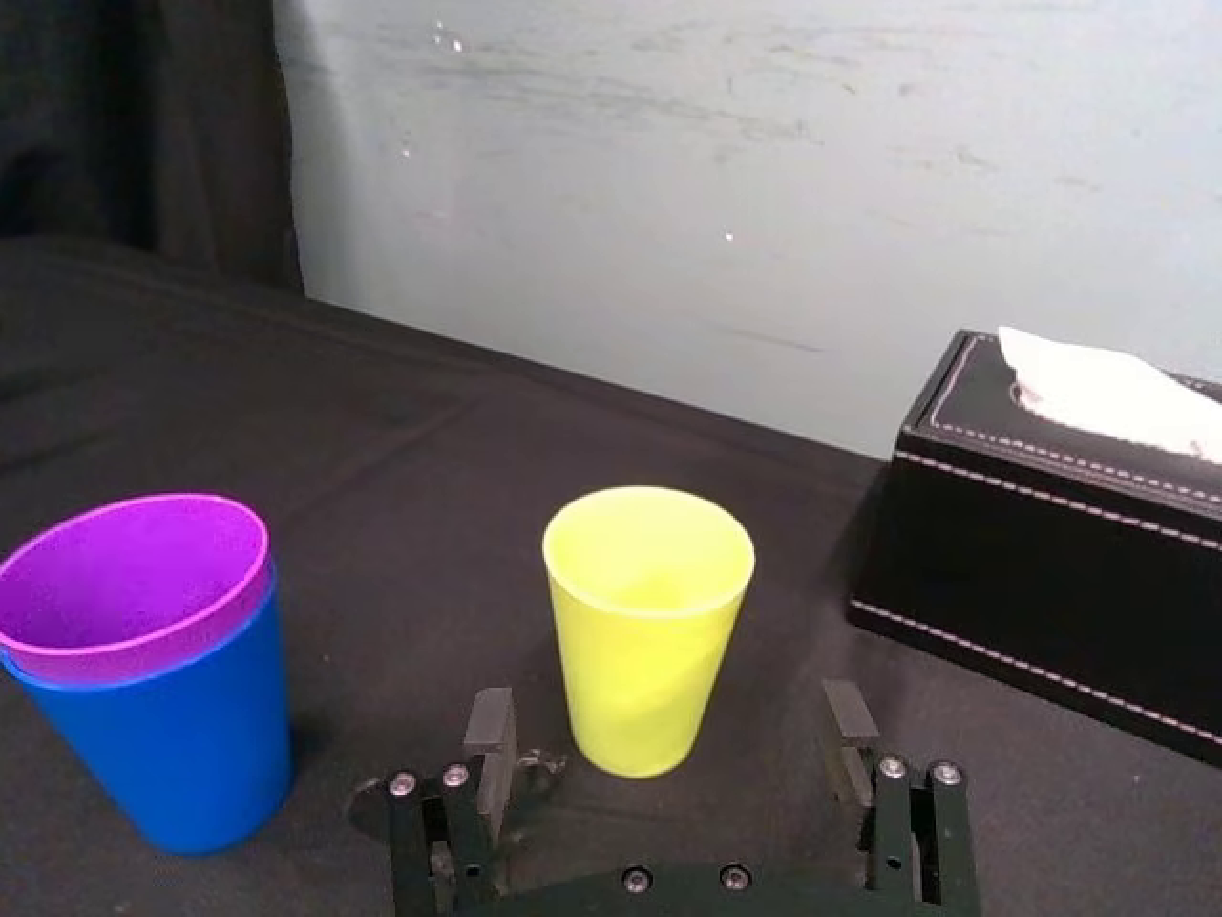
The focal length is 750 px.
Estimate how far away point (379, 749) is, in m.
0.255
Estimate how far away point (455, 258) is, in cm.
87.3
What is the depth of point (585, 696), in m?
0.234
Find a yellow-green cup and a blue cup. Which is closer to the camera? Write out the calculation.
Yellow-green cup: at (652, 564), depth ≈ 26.0 cm
Blue cup: at (184, 744), depth ≈ 19.1 cm
Compare the depths: 19.1 < 26.0
Answer: blue cup
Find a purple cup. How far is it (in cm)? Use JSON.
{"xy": [138, 583], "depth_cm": 22.1}
